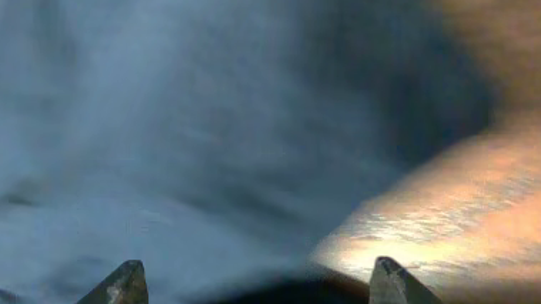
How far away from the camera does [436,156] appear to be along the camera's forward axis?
0.181m

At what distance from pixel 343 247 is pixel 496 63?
3.68 inches

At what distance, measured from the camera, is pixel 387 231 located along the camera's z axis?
0.620 ft

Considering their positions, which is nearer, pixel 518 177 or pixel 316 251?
pixel 518 177

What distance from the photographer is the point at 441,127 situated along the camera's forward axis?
0.591 ft

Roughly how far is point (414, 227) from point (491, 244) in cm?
2.7

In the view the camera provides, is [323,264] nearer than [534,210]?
No

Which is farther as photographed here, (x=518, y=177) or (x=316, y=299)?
(x=316, y=299)

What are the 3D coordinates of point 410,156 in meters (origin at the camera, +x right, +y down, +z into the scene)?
(0.055, 0.002, 0.185)

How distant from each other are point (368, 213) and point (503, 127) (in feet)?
0.197

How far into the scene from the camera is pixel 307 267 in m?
0.198

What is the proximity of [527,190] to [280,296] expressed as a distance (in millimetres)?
104

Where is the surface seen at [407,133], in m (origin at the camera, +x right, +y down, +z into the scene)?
(0.054, -0.007, 0.185)

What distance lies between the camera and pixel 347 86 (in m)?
0.191

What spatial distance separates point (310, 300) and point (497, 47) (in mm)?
123

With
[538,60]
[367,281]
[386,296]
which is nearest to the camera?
[386,296]

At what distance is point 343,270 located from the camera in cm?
19.7

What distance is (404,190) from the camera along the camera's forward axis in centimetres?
18.6

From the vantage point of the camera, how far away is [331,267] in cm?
19.8

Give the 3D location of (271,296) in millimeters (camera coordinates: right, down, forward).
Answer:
(0, 61, 201)

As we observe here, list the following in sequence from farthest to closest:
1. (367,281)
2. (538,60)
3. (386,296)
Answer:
(367,281) > (538,60) > (386,296)

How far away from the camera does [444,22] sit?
7.08 inches

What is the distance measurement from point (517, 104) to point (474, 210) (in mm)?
41
